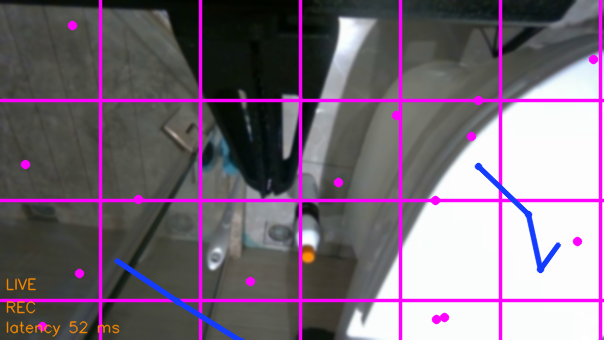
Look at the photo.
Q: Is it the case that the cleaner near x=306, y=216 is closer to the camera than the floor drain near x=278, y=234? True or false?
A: True
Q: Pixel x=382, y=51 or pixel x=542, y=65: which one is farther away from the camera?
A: Pixel x=382, y=51
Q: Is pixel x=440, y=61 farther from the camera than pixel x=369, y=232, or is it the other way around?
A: Pixel x=440, y=61
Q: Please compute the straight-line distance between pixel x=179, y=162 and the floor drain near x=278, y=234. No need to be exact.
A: 650 millimetres
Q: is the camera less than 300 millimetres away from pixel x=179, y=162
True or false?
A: False
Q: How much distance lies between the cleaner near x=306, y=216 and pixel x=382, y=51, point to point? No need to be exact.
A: 433 millimetres
